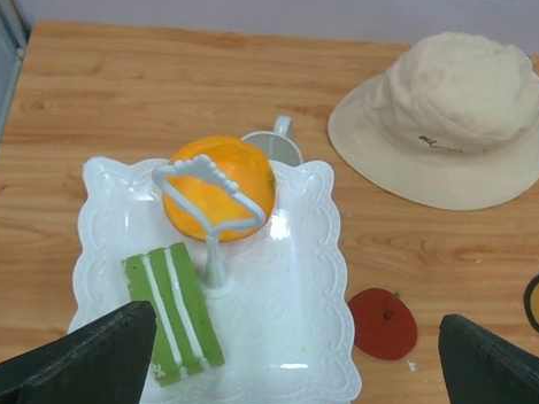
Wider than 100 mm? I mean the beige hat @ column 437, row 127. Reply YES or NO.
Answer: YES.
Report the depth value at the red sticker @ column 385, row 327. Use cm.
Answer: Roughly 54.4 cm.
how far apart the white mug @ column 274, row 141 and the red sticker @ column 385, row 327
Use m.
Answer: Roughly 0.235 m.
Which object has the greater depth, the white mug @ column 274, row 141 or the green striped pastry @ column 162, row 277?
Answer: The white mug.
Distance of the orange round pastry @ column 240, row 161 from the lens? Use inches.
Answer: Roughly 10.7 in.
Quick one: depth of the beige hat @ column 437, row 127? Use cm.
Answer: Roughly 55.9 cm.
